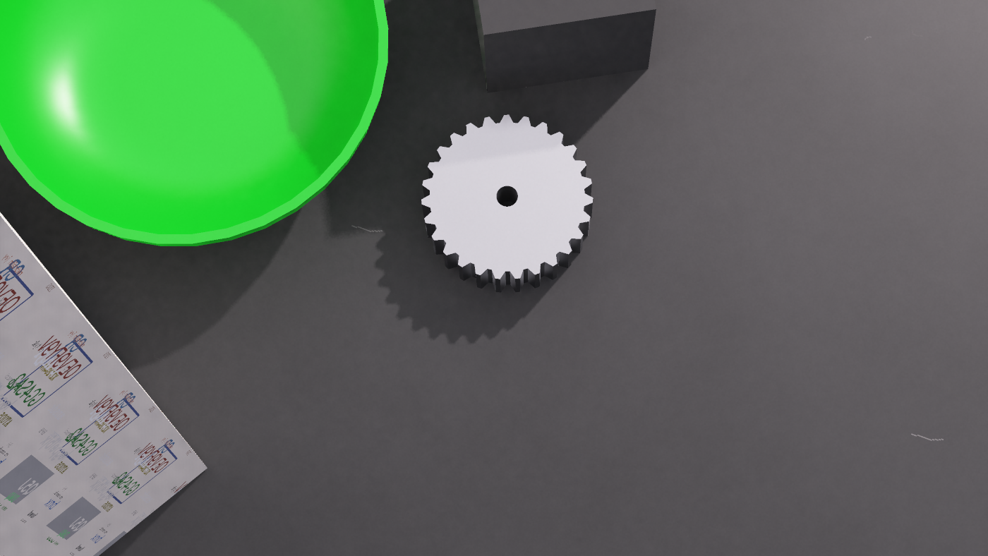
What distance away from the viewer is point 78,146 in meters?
0.722

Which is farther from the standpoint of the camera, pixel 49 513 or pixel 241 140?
pixel 241 140

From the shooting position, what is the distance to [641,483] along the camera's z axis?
0.700m

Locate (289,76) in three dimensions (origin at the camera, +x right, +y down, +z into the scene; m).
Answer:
(-0.066, -0.065, 0.732)

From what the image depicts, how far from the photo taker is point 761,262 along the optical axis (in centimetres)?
71.7

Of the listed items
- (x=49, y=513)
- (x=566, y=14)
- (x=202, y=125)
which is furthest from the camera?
(x=202, y=125)

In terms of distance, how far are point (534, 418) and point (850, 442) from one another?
0.098 metres

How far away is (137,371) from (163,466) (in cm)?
5.6

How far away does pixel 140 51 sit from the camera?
735 mm

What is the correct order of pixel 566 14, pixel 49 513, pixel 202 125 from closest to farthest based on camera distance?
pixel 49 513 → pixel 566 14 → pixel 202 125

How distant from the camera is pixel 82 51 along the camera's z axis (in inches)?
28.87

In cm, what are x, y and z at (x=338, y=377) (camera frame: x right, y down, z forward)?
(-4.9, 3.1, 71.0)

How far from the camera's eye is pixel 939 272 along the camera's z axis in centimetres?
71.5

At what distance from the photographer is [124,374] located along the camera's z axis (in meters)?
0.567

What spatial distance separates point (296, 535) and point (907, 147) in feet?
0.755

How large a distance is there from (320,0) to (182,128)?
61mm

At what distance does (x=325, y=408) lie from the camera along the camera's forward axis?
70.8cm

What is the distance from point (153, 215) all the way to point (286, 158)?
1.82 inches

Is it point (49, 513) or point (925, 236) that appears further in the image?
point (925, 236)

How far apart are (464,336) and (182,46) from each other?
0.133 m

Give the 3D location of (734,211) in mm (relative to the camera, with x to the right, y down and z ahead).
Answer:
(77, -21, 722)

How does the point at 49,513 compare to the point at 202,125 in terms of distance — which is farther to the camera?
the point at 202,125

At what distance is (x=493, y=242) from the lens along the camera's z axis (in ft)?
2.306
